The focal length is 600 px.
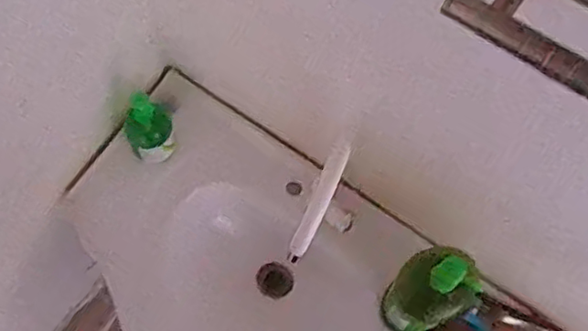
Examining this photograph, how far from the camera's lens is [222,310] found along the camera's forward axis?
40.31 inches

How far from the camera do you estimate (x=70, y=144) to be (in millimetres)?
1013

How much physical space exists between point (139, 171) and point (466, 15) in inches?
30.11

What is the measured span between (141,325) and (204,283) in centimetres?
12.9

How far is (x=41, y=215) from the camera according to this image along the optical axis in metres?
1.029

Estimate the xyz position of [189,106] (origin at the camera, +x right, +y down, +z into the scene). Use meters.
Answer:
(-0.184, -0.103, 1.049)

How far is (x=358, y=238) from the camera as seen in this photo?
1.018 metres

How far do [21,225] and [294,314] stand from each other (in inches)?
19.47

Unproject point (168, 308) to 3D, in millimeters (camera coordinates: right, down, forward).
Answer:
(-217, 246, 1014)

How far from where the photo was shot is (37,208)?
39.97 inches

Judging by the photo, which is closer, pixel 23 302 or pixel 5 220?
pixel 5 220

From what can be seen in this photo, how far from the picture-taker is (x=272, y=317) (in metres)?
1.028

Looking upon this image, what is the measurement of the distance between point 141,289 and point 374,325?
15.72 inches

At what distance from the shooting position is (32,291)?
1.081 m

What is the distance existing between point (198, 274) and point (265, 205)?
16.7 cm

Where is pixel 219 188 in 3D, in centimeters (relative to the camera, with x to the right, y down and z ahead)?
(-13.0, 4.0, 103.7)

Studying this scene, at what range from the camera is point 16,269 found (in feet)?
3.388

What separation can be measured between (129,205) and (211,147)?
0.177 m

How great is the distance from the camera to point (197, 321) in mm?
1014
